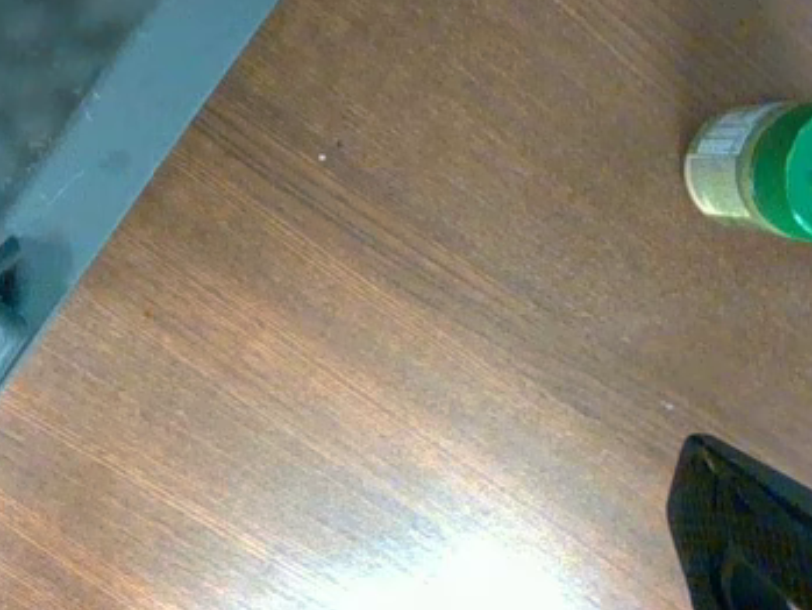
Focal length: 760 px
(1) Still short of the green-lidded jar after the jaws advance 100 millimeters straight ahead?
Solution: Yes.
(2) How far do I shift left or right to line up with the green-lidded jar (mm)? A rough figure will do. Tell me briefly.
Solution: Maybe 224 millimeters to the right.
